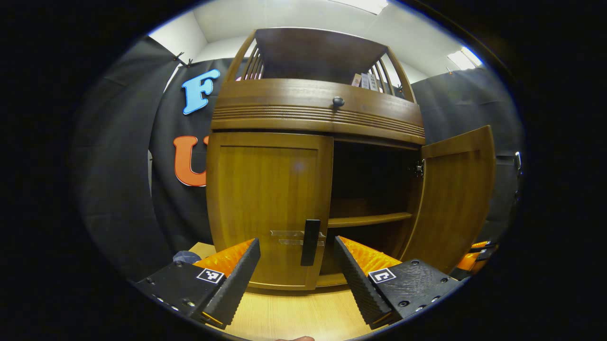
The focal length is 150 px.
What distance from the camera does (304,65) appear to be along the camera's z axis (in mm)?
630

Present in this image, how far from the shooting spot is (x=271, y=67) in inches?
24.76

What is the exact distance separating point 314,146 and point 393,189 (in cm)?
33.1

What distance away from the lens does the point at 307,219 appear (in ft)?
0.910

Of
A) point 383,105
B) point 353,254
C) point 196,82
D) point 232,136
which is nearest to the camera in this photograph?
point 353,254

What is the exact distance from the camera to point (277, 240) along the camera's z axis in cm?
29.7

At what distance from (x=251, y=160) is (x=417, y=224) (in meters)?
0.450

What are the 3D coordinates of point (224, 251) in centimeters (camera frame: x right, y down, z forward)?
(-6.7, 8.1, 10.1)

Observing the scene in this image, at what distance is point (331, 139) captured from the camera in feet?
0.969

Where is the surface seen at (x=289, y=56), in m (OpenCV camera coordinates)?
(-0.062, -0.636, 0.561)

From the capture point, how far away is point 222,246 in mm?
280

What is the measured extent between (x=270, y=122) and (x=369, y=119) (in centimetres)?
21.8

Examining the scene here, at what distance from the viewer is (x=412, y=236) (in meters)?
0.309

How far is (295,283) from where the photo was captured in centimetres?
31.9

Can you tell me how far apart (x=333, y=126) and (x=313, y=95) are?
0.094 metres

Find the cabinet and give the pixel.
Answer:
[317,106]

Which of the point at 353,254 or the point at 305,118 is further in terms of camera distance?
the point at 305,118

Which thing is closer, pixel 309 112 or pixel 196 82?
pixel 309 112
